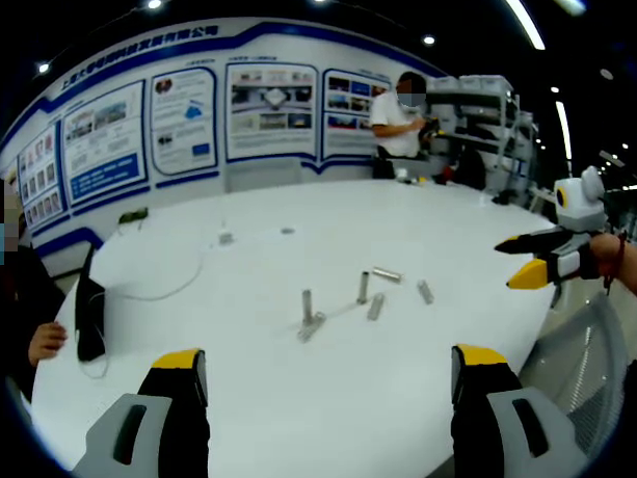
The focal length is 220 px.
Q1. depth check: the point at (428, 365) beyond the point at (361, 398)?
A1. Yes

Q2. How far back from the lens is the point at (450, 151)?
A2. 2.77 meters

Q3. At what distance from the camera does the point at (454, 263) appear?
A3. 0.45 meters

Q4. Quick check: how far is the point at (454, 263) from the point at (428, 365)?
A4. 0.31 meters

